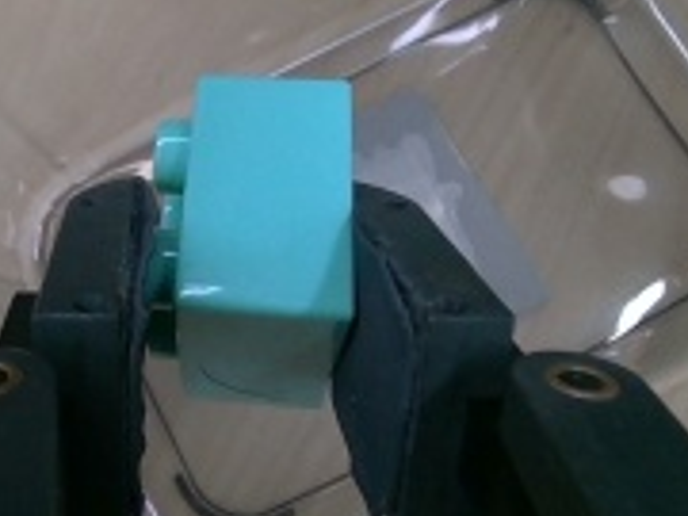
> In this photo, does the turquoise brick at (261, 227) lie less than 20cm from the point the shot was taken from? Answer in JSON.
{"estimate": true}
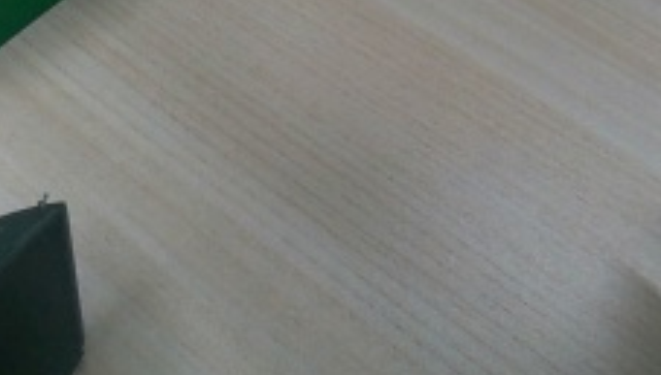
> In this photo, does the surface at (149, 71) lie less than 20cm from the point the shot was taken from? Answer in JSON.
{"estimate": true}
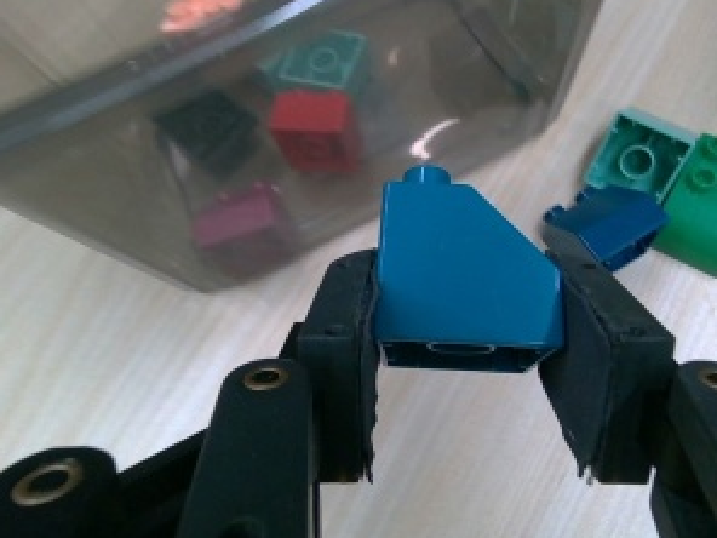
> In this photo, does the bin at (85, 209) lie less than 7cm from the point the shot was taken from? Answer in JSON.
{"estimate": false}
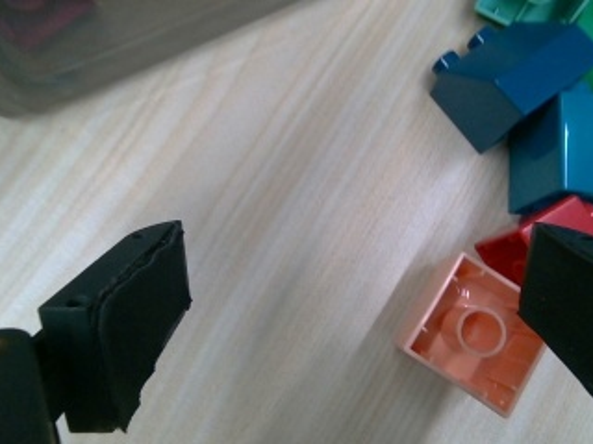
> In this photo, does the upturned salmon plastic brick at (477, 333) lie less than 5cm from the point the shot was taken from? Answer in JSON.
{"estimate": false}
